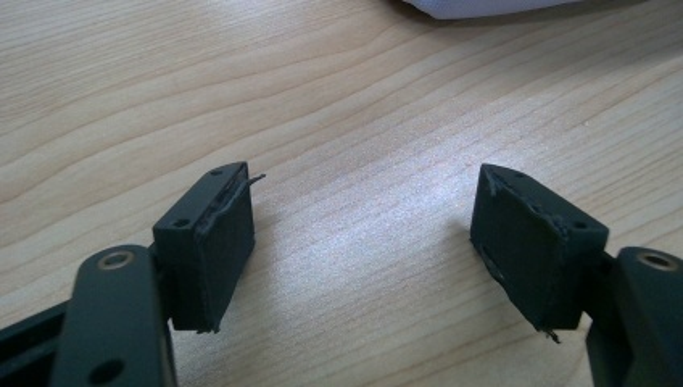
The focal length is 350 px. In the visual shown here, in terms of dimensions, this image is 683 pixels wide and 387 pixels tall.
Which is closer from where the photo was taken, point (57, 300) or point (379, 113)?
point (57, 300)

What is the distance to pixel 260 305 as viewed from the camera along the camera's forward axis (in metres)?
0.097

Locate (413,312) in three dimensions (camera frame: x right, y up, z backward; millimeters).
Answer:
(20, -33, -97)

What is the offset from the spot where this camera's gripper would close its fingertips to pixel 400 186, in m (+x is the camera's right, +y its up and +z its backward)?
(0.009, 0.004, -0.002)

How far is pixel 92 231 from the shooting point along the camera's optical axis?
10.5 cm

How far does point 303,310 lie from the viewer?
0.096m

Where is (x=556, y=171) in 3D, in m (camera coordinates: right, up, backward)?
(0.072, 0.007, -0.117)

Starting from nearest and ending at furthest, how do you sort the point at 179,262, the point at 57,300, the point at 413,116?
the point at 179,262 → the point at 57,300 → the point at 413,116

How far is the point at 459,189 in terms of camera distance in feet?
0.372

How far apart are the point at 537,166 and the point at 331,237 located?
74 mm

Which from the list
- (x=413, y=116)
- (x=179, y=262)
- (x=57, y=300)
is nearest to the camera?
(x=179, y=262)

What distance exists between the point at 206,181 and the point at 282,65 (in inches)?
2.85

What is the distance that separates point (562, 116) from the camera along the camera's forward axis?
0.127 m

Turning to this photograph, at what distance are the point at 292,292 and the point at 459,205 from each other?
0.058 metres

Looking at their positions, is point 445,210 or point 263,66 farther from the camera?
point 263,66

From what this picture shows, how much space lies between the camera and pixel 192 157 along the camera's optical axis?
0.117 metres

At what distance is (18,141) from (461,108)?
15.5 centimetres

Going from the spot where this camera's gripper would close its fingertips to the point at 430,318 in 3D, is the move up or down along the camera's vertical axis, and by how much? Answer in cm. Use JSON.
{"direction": "down", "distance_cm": 3.2}

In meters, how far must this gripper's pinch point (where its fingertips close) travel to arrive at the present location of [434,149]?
0.029

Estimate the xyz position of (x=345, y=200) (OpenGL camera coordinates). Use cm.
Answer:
(0.1, -0.2, -11.1)

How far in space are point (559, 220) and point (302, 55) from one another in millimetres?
110

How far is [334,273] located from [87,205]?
0.263ft

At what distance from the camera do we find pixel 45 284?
0.098 m

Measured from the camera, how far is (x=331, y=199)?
0.111 metres

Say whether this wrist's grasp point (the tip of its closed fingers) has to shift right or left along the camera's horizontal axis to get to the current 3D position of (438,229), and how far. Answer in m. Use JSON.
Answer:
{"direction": "right", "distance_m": 0.020}

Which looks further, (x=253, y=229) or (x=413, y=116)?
(x=413, y=116)

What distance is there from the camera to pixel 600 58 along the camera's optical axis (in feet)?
0.462
